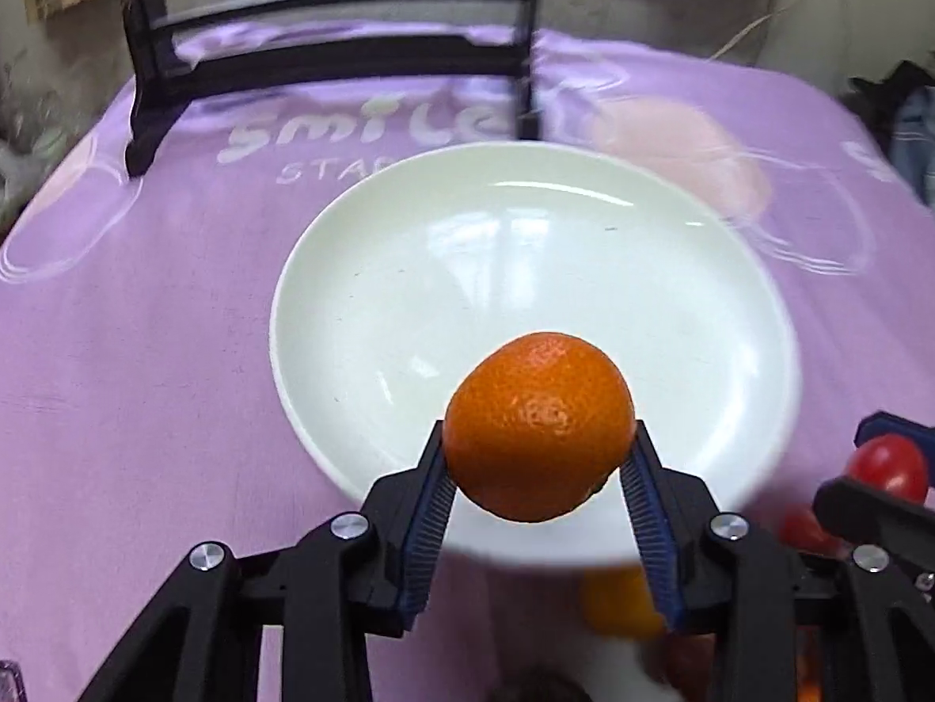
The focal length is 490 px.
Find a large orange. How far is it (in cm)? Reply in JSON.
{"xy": [537, 428], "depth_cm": 9.4}
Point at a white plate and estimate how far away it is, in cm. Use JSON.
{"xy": [454, 253], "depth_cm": 27.4}
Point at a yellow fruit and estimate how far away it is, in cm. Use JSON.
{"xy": [617, 606], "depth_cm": 14.7}
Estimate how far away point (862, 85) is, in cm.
96.6
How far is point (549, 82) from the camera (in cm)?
43.3
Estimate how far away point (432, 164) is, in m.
0.29
